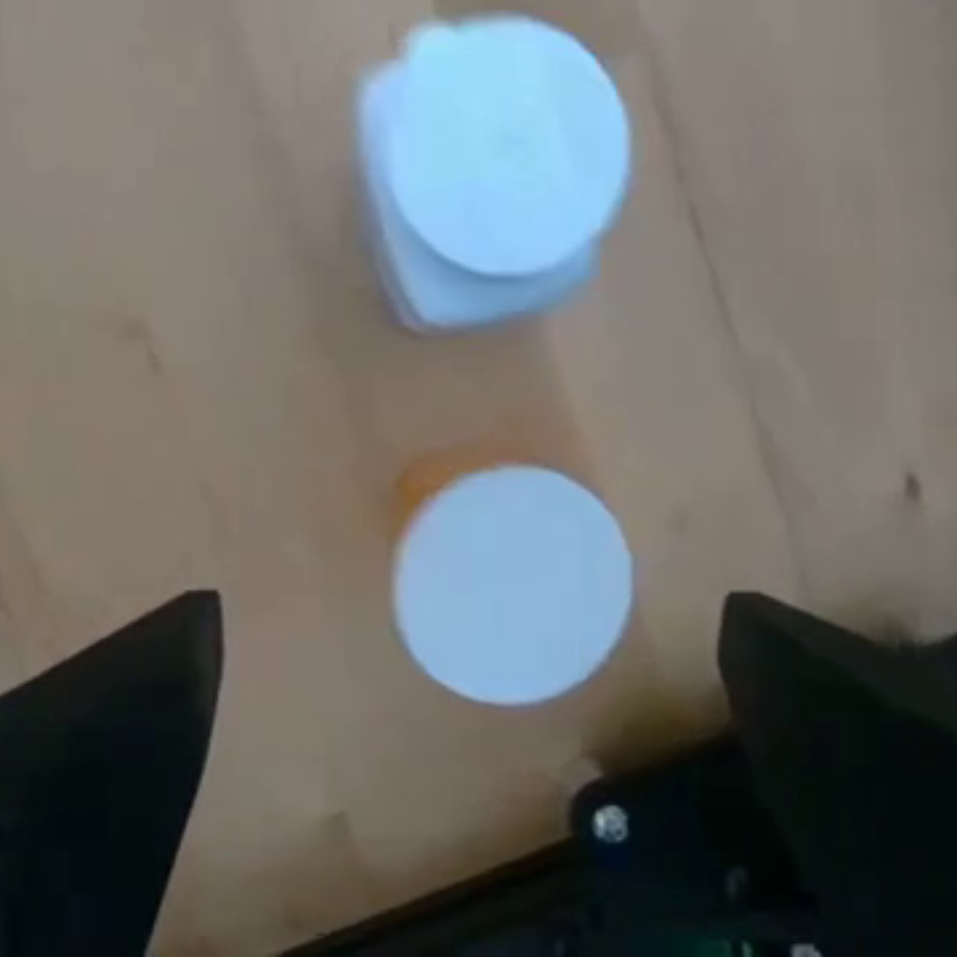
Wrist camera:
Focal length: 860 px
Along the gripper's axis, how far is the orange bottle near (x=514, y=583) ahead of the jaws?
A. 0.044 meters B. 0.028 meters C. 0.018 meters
A. 0.044 meters
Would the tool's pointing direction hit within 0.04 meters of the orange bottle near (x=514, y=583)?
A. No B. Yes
B. Yes
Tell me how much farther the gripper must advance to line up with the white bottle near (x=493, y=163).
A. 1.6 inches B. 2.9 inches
A. 1.6 inches
